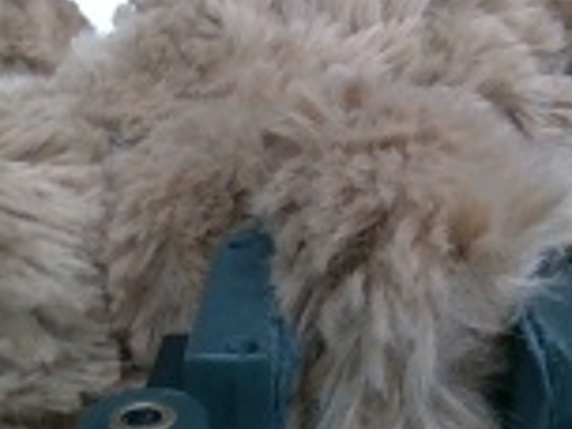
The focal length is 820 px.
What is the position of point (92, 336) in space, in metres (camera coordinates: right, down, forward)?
(-0.026, 0.017, 0.110)

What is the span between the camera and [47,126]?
0.124 m

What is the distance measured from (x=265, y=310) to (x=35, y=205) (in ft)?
0.136

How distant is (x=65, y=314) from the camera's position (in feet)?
0.353

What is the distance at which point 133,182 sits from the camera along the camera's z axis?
0.378 ft

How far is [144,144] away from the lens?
0.394 ft

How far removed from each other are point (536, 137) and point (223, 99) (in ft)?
0.144

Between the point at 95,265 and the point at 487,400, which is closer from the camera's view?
the point at 487,400

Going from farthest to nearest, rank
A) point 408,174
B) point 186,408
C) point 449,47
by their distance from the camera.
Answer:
point 449,47 > point 408,174 > point 186,408

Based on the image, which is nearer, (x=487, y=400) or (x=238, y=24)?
(x=487, y=400)

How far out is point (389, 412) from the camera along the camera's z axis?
0.086 m

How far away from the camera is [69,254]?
4.33 inches

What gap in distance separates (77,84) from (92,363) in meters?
0.047

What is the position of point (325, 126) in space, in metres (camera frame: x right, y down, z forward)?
(0.005, -0.011, 0.102)

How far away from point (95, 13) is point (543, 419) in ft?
0.863

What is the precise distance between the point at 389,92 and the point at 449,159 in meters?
0.016

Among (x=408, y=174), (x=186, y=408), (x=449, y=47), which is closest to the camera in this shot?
(x=186, y=408)

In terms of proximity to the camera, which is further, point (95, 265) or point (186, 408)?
point (95, 265)

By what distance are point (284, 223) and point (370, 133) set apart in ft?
0.049

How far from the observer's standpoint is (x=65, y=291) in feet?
0.354

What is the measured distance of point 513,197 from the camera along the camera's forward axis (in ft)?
0.306

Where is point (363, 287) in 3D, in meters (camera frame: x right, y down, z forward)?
(0.008, 0.008, 0.089)

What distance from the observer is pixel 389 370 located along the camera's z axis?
8.6cm
